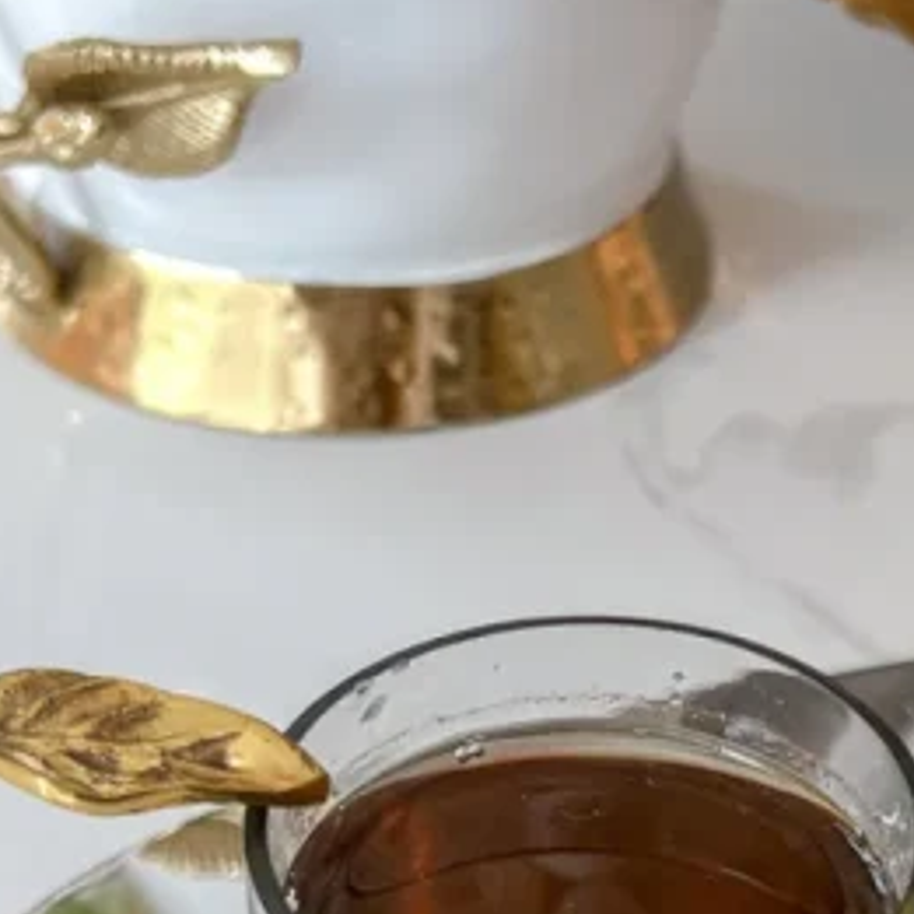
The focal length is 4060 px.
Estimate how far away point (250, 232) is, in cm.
55.3
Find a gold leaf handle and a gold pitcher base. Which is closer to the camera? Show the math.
Gold leaf handle: pixel (89, 779), depth ≈ 35.1 cm
Gold pitcher base: pixel (369, 330), depth ≈ 57.3 cm
Compare the depths: 35.1 < 57.3
Answer: gold leaf handle
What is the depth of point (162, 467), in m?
0.58
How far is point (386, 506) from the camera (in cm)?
57.4
